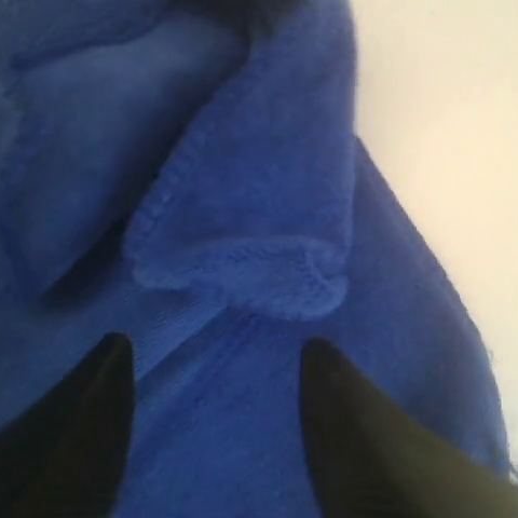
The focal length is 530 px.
Operator: Estimate the distance from the fingertips to the blue towel seen at (147, 169).
Robot: Around 7.1 centimetres to the blue towel seen at (147, 169).
